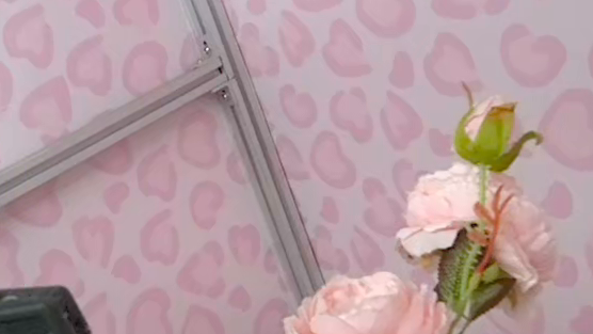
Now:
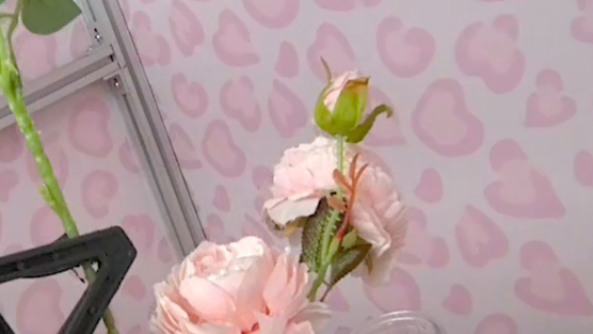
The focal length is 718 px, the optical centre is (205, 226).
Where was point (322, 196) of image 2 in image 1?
[462, 228]
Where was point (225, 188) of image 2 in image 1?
[334, 199]
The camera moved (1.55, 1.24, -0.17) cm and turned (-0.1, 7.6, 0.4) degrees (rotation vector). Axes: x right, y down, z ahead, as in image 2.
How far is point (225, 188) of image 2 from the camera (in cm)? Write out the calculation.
Match in image 1: (334, 199)
Lens distortion: small
Corrected for the turn = (334, 199) rotated by (0.1, -7.6, -0.4) degrees = (237, 198)
Shift in x = 237 - 225 = 12 px
Pixels from centre = 237 - 205 = 32 px
Depth = (focal length * move right - pixels from centre * move ahead) / shift = (718 * 1.55 - 32 * (-0.17)) / 12 = (1112.9 - (-5.44)) / 12 = 1118.34 / 12 = 93.2 cm
